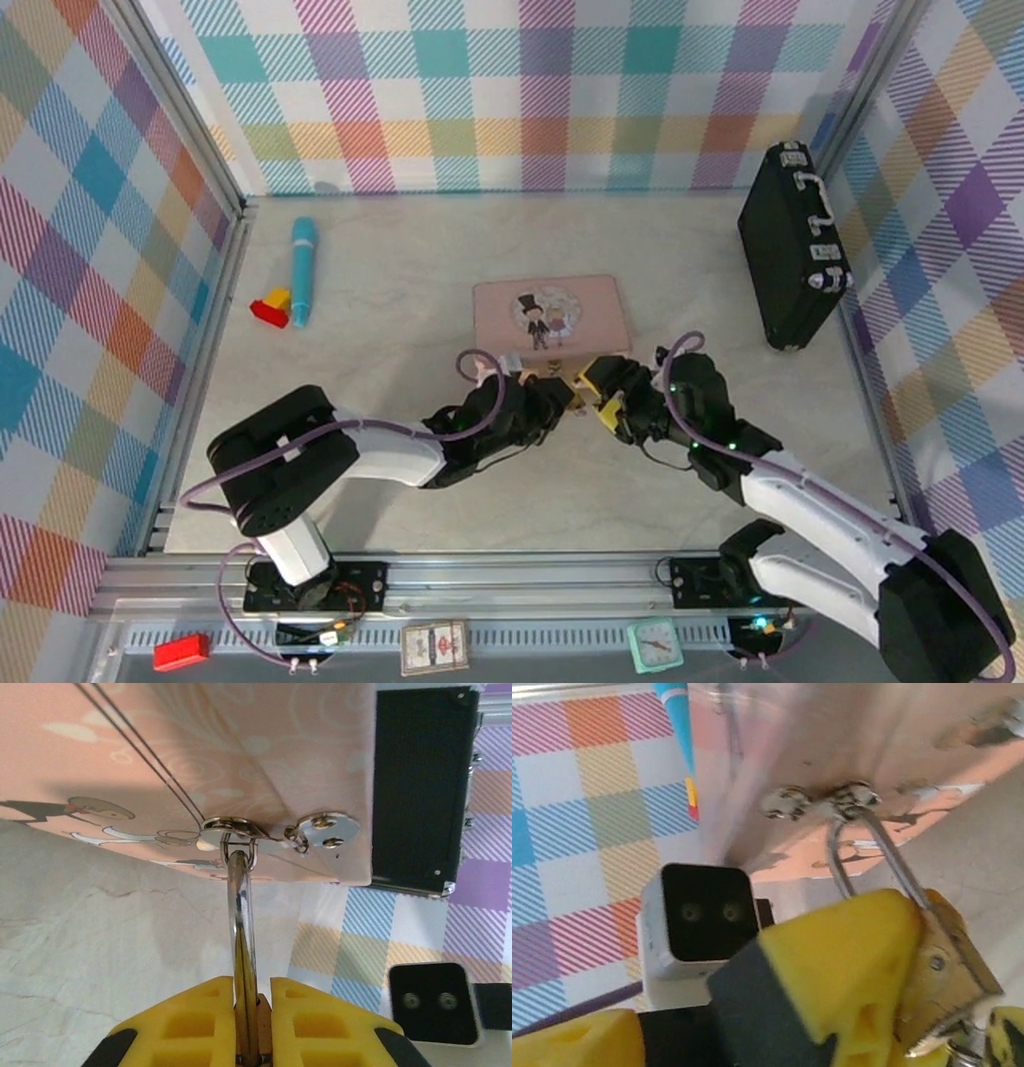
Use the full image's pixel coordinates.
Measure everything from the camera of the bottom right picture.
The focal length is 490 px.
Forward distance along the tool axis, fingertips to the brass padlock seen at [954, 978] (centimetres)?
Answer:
~1.9 centimetres
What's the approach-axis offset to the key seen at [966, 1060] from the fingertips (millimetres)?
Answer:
~28 millimetres
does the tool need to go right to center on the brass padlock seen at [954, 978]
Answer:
yep
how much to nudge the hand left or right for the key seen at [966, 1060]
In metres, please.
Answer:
right by 0.043 metres
